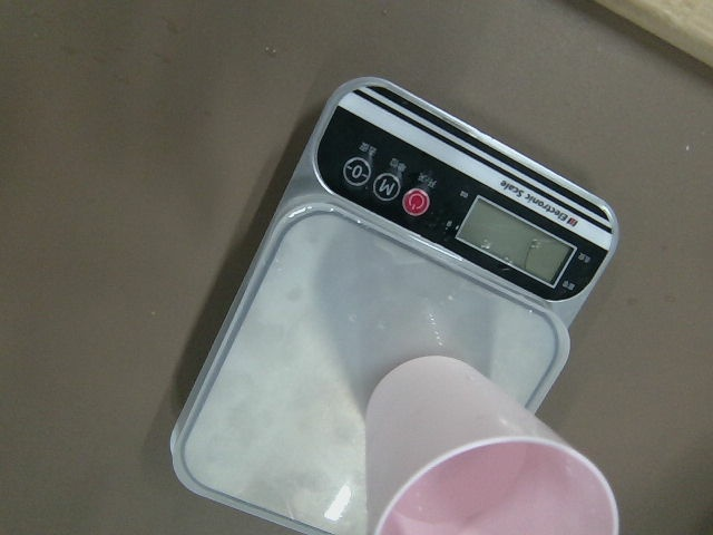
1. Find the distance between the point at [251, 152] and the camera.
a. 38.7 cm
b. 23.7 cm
b. 23.7 cm
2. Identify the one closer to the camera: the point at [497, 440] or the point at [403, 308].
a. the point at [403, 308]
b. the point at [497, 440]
b. the point at [497, 440]
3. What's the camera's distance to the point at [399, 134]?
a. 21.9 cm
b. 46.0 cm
a. 21.9 cm
